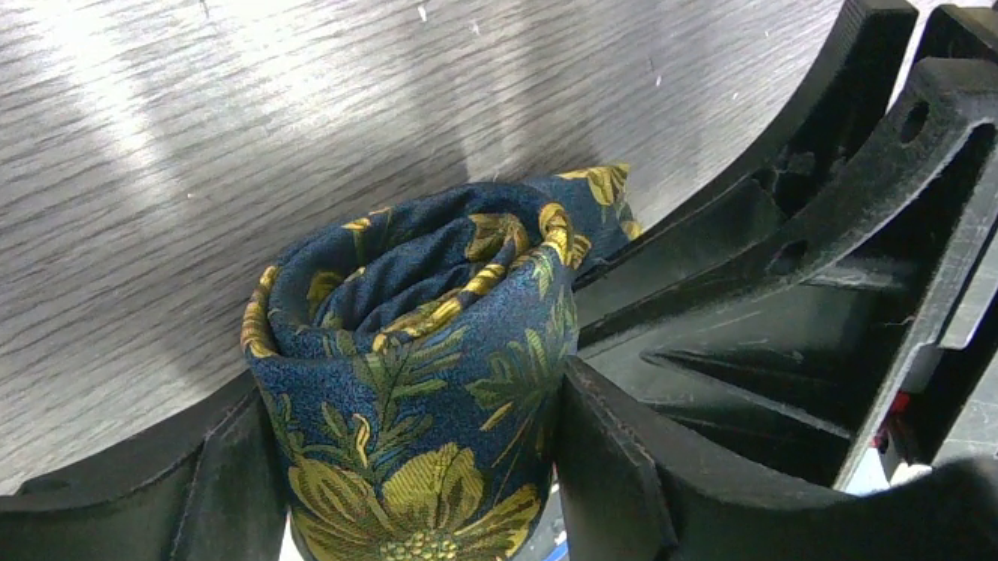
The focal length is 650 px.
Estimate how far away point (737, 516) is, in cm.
5.5
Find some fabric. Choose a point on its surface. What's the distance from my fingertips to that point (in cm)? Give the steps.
Where the fingertips would meet: at (421, 365), depth ~ 14.9 cm
Fabric: at (412, 328), depth ~ 10.1 cm
Ahead = object depth - fingertip depth = 10.1 - 14.9 = -4.8 cm
Right of the fingertips ~ -0.1 cm
Down from the fingertips ~ -1.1 cm
Straight-line distance = sqrt(ahead**2 + right**2 + down**2) = sqrt((-4.8)**2 + (-0.1)**2 + (-1.1)**2) = 4.9 cm
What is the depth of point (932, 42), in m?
0.136
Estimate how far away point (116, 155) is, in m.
0.117
